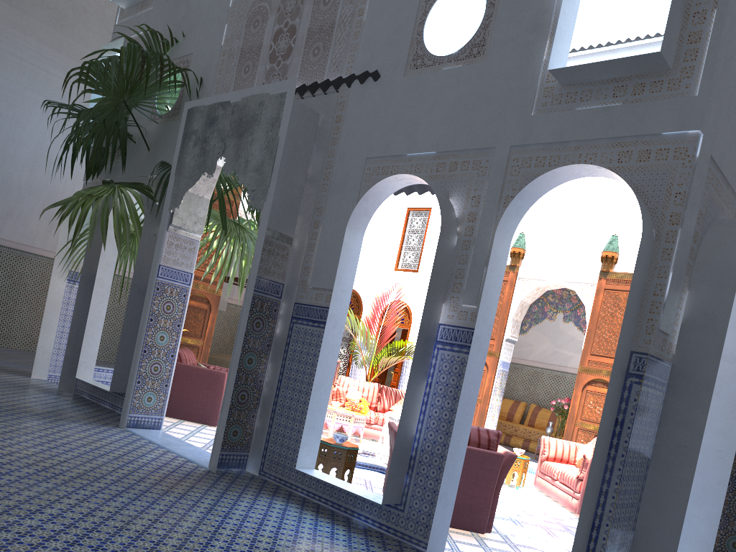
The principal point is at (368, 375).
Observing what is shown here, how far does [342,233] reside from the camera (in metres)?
3.69

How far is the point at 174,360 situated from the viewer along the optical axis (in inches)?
186

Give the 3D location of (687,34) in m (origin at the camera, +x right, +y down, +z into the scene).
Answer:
(1.28, -1.37, 2.53)

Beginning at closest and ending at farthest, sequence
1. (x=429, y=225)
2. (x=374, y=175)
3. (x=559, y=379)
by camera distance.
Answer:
(x=374, y=175) < (x=429, y=225) < (x=559, y=379)

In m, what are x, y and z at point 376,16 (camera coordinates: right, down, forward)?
(0.05, -2.12, 3.73)

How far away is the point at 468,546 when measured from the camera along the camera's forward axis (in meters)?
3.69

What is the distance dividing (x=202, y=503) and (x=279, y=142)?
2.13 meters

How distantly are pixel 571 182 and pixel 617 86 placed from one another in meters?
5.44

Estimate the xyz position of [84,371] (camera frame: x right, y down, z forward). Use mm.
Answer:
(-2485, -31, 5517)

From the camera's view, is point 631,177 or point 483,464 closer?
point 631,177

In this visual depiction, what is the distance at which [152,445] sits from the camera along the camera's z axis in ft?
13.6

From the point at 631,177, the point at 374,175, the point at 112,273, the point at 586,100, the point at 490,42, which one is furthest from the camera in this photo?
the point at 112,273

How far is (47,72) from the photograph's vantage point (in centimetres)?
830

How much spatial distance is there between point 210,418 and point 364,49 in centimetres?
354

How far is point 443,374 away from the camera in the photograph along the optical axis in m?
3.11

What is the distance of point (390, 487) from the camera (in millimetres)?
3105

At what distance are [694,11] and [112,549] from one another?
10.0 ft

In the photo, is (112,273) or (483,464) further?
(112,273)

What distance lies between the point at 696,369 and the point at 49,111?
28.8ft

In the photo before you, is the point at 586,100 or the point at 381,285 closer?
the point at 586,100

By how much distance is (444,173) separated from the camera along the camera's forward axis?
3.26 m

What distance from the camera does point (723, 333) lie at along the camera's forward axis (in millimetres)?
2588

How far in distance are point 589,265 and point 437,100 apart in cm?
477
